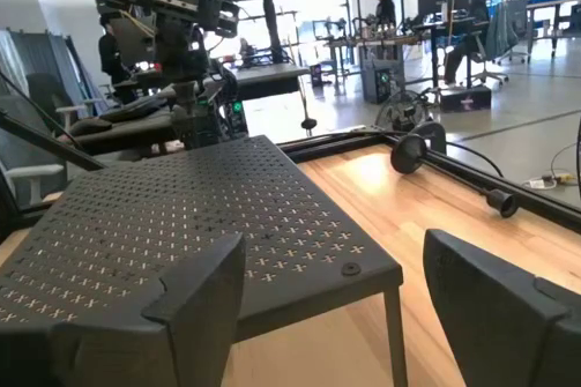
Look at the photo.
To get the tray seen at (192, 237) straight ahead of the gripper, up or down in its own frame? Down.
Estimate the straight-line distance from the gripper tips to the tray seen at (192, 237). 150 millimetres.
